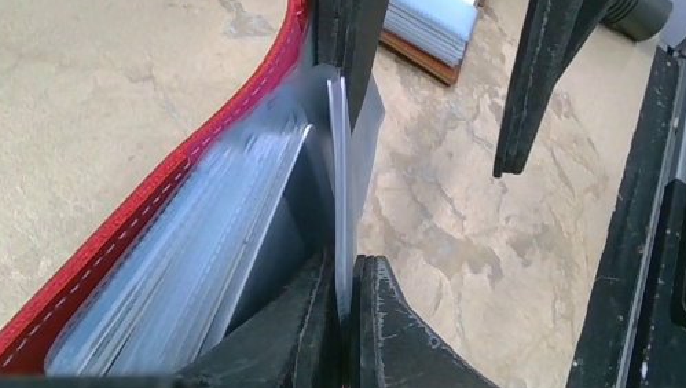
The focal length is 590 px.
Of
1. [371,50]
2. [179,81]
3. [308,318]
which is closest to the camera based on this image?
[308,318]

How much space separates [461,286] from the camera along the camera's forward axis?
0.295 metres

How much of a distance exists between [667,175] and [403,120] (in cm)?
22.0

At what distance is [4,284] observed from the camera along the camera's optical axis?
0.221 m

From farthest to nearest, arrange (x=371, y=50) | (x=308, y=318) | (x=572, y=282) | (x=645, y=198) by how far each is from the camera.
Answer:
(x=645, y=198) > (x=572, y=282) > (x=371, y=50) > (x=308, y=318)

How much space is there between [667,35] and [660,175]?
266mm

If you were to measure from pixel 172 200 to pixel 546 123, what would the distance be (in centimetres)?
33.6

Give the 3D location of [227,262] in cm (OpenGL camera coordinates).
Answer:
(-2.1, -1.2, -11.1)

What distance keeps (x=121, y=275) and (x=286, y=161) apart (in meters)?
0.038

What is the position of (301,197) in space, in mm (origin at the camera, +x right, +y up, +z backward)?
(-9, -1, -130)

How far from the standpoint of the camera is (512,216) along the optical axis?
337mm

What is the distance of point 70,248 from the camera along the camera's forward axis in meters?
0.236

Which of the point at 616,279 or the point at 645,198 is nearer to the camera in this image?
the point at 616,279

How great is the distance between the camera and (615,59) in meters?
0.492

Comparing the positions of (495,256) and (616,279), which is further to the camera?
(616,279)

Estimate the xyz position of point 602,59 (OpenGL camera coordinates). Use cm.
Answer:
(22.0, 11.3, -48.3)

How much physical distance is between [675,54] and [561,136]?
0.832 ft

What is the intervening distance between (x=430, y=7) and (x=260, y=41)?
0.395ft

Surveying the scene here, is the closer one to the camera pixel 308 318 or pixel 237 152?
pixel 308 318

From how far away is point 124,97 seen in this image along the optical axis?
28.6 centimetres

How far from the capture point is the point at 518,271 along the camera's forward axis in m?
0.315

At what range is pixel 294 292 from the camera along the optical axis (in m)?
0.113

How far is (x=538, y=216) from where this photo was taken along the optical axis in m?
0.344
